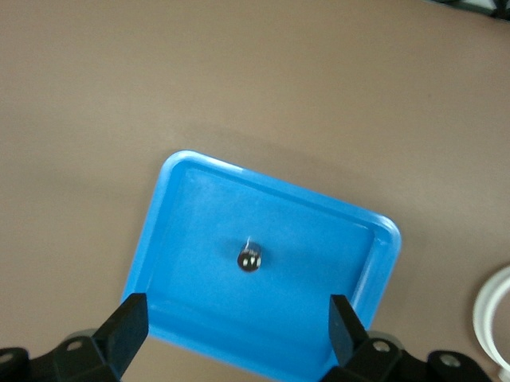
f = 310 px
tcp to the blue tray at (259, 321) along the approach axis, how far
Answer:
27 centimeters
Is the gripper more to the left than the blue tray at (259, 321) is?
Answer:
yes
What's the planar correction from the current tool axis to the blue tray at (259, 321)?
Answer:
1 centimeter to the right, then 15 centimeters down
